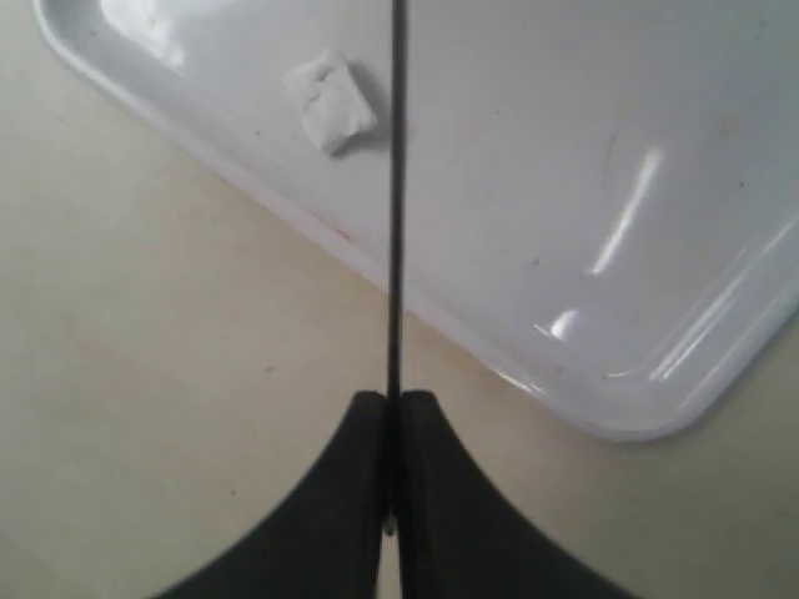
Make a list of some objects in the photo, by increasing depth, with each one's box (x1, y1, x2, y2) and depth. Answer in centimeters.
1. white plastic tray: [35, 0, 799, 439], 19.6 cm
2. crumpled white paper: [283, 50, 377, 155], 20.2 cm

